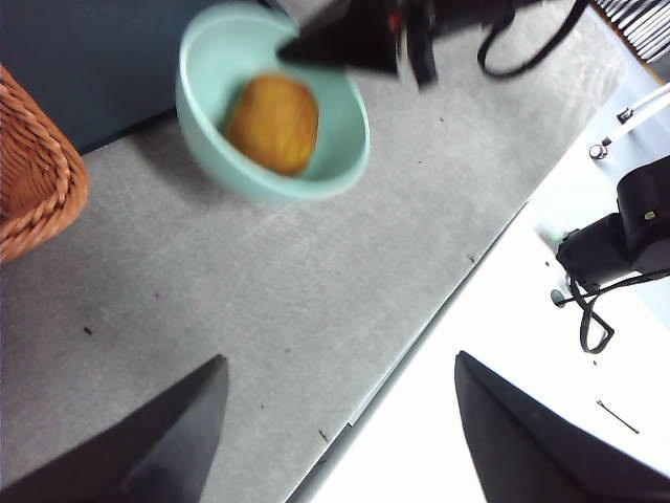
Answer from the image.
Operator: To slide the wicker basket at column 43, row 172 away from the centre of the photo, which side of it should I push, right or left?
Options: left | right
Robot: right
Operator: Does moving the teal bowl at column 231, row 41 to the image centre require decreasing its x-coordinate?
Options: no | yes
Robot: no
